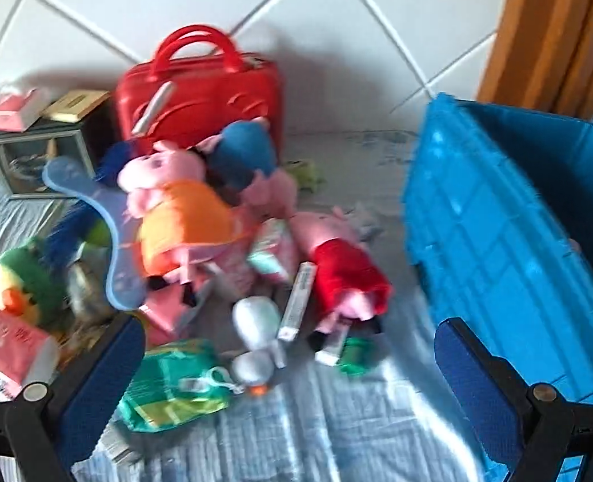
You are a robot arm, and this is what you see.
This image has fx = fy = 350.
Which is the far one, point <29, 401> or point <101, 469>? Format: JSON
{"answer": "point <101, 469>"}
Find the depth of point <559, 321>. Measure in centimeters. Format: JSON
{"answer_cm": 22.9}
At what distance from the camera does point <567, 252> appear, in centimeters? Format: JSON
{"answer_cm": 23.5}
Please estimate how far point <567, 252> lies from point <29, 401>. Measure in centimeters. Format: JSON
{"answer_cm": 34.3}
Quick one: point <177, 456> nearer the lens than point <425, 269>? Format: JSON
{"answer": true}
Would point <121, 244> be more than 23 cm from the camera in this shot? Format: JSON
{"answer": true}
